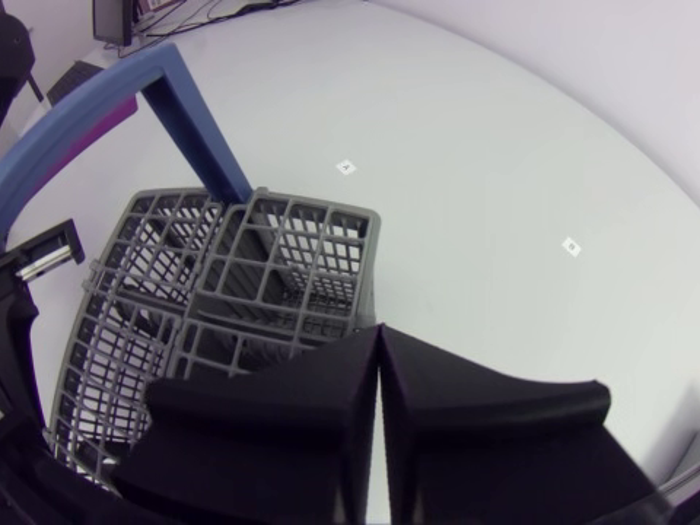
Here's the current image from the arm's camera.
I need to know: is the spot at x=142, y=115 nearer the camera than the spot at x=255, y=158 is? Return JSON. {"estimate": false}
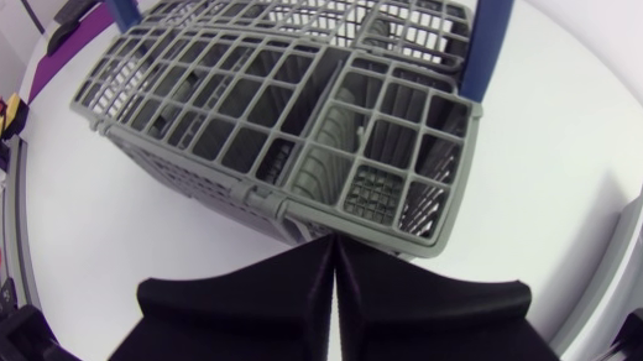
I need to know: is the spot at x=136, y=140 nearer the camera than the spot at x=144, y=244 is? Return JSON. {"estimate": true}
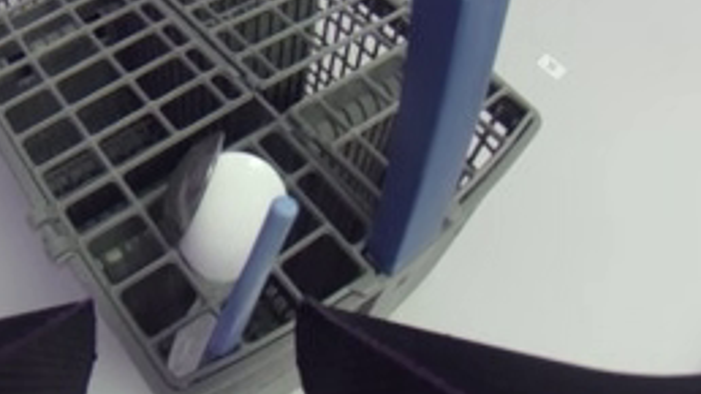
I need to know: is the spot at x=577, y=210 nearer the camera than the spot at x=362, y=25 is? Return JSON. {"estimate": false}
